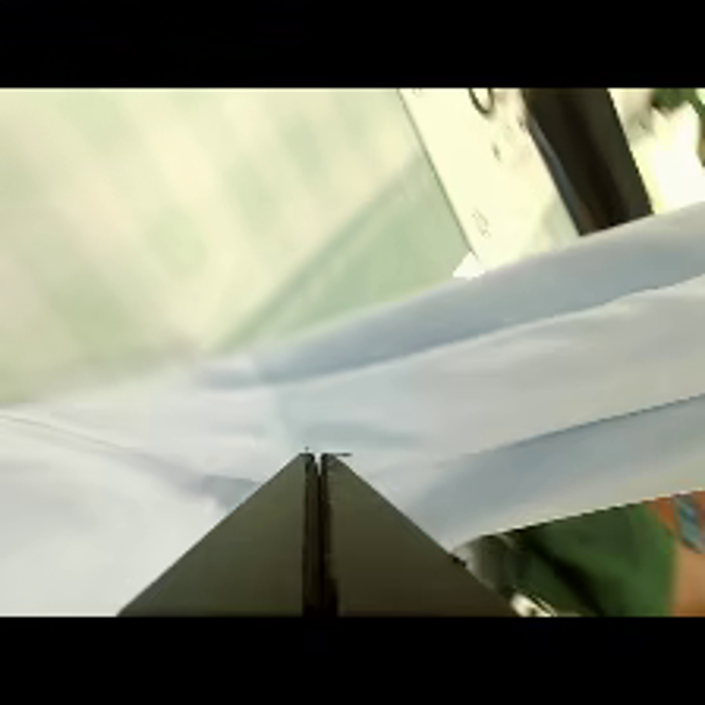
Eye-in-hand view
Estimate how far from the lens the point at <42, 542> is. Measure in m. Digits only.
0.343
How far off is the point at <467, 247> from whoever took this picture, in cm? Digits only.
69.4
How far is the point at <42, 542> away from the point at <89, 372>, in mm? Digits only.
85
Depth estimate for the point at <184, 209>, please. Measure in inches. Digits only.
17.1
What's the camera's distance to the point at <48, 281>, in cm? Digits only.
36.3
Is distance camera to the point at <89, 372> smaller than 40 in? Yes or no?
Yes.
